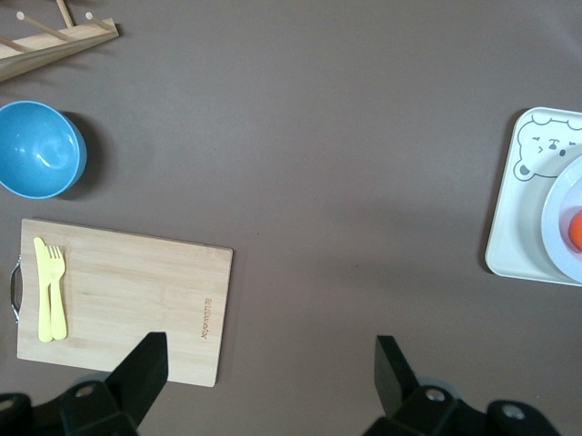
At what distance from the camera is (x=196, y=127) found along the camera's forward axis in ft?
1.761

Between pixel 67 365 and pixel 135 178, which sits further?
pixel 67 365

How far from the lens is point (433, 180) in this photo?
55.1 centimetres

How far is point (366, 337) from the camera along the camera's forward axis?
58.9 cm

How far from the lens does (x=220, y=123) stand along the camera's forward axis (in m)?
0.536

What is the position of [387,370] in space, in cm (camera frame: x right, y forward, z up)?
(3.4, 12.8, -5.4)

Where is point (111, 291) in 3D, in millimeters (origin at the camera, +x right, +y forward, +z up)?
(-292, 560, -111)

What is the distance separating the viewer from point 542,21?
51.6 centimetres

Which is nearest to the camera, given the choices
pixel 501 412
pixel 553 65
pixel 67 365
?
pixel 501 412

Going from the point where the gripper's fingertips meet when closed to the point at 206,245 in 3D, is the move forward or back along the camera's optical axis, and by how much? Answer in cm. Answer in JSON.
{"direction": "forward", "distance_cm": 39.2}

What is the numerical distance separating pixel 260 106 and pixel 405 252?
0.322m

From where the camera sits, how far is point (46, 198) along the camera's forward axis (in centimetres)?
55.1

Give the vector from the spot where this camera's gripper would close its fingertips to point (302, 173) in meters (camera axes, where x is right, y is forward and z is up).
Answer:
(0.024, 0.384, 0.138)

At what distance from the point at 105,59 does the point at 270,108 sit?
255mm

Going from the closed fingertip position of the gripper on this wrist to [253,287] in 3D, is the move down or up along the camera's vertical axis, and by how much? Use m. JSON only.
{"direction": "down", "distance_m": 0.045}

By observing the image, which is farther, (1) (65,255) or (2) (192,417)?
(2) (192,417)

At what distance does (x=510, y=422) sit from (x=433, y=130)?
20.17 inches

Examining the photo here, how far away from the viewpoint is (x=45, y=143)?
52.7 centimetres

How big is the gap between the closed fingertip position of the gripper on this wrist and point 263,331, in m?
0.441

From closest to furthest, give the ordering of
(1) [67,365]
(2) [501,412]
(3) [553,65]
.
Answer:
(2) [501,412], (3) [553,65], (1) [67,365]

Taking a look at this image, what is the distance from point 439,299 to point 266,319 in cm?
28.7

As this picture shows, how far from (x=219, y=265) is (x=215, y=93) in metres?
0.265

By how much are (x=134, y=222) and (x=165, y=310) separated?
15.0 cm

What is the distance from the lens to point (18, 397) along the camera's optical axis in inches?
3.94

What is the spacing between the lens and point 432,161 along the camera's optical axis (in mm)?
547

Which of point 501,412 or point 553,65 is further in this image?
point 553,65

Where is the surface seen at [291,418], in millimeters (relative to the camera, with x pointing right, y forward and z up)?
(-4, 611, -343)
